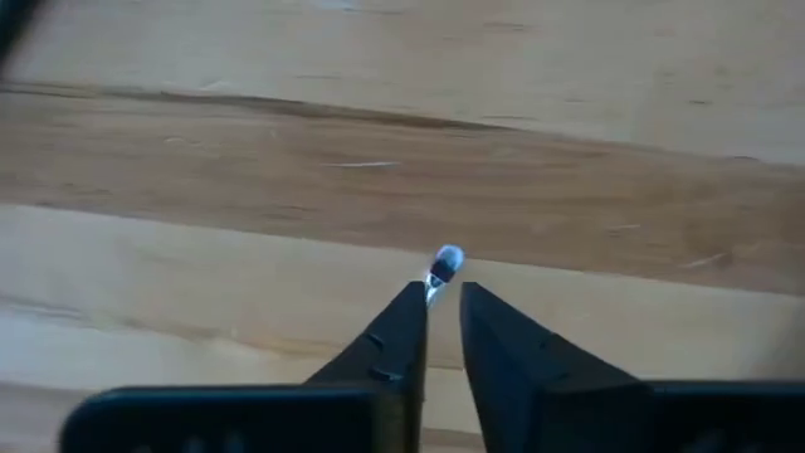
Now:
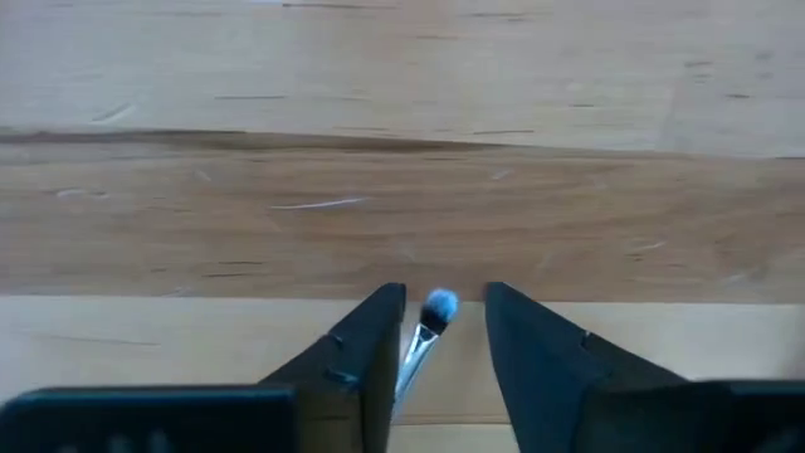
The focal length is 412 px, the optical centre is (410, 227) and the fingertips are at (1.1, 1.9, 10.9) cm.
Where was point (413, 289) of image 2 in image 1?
[426, 242]
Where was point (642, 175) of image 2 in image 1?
[619, 163]
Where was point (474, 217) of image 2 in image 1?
[481, 185]
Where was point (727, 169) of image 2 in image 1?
[692, 163]
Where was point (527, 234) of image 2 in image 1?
[523, 204]
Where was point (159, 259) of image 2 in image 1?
[232, 198]
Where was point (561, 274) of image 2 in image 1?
[549, 242]
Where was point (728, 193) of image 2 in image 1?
[695, 184]
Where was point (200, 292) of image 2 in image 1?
[260, 229]
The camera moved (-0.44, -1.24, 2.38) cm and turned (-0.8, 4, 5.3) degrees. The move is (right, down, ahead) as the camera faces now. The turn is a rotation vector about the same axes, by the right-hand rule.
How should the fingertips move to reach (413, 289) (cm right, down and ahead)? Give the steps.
Same point in image 1: (426, 242)
Lens distortion: small
Corrected for the turn = (426, 242) rotated by (0.8, -4, -5.3) degrees = (398, 236)
Shift in y = 236 - 289 = -53 px
Pixels from centre = 236 - 227 = 9 px
Depth = (focal length * move down - pixels from centre * move ahead) / shift = (412 * (-1.24) - 9 * 2.38) / (-53) = (-510.88 - 21.42) / (-53) = -532.3 / (-53) = 10.0 cm
Right of the camera = (x - centre x) * depth / focal length = (413 - 410) * 10.0 / 412 = 0.1 cm
Down from the camera = (y - centre y) * depth / focal length = (289 - 227) * 10.0 / 412 = 1.5 cm
From the fingertips = (right, down, depth) - fingertips = (0.1, 1.5, 10.0) - (1.1, 1.9, 10.9) = (-1.0, -0.4, -0.9) cm
Between the fingers? yes
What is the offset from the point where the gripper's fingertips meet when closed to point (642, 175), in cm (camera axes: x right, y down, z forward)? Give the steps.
Same point in image 1: (619, 163)
Lens distortion: small
Corrected for the turn = (619, 163) rotated by (0.8, -4, -5.3) degrees = (578, 142)
Shift in x = 578 - 642 = -64 px
Pixels from centre = 578 - 410 = 168 px
Depth = (focal length * move right - pixels from centre * move ahead) / shift = (412 * (-0.44) - 168 * 2.38) / (-64) = (-181.28 - 399.84) / (-64) = -581.12 / (-64) = 9.1 cm
Right of the camera = (x - centre x) * depth / focal length = (642 - 410) * 9.1 / 412 = 5.1 cm
Down from the camera = (y - centre y) * depth / focal length = (175 - 227) * 9.1 / 412 = -1.1 cm
From the fingertips = (right, down, depth) - fingertips = (5.1, -1.1, 9.1) - (1.1, 1.9, 10.9) = (4.0, -3.0, -1.8) cm
Between the fingers? no
